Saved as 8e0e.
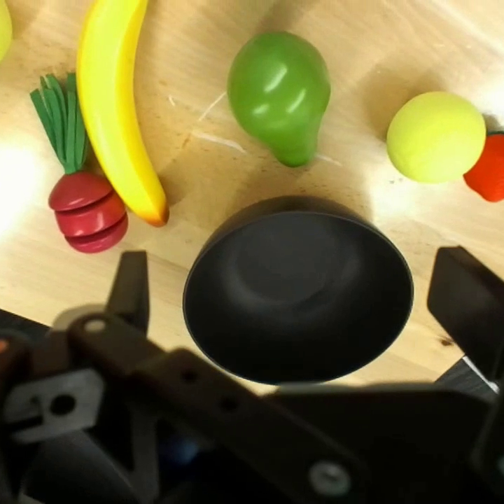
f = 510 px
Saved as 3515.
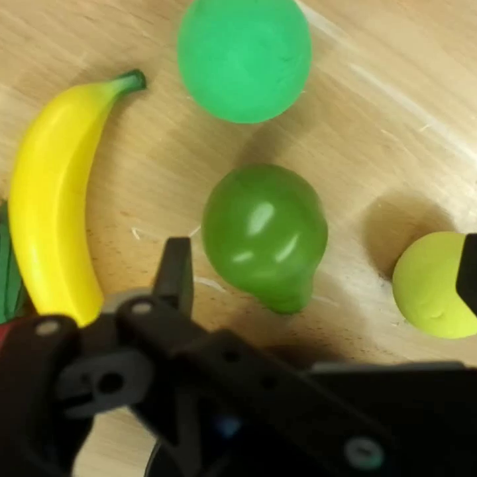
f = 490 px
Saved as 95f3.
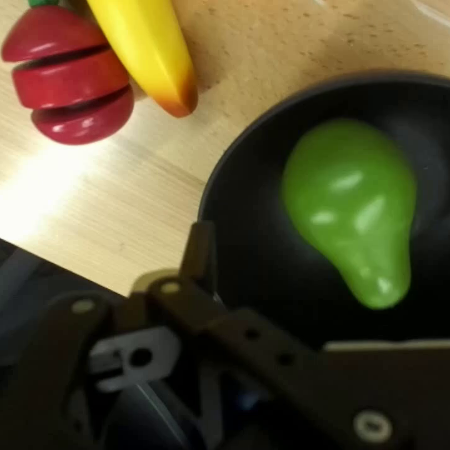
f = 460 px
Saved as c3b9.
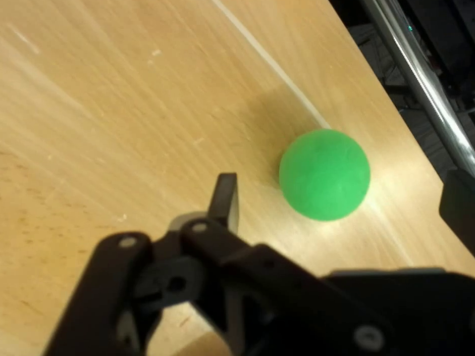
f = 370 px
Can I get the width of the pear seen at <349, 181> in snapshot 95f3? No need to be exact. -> Something like 6 centimeters.
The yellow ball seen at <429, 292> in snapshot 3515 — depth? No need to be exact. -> I'd estimate 25 centimeters.
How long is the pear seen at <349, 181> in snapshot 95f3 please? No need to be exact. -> Roughly 8 centimeters.
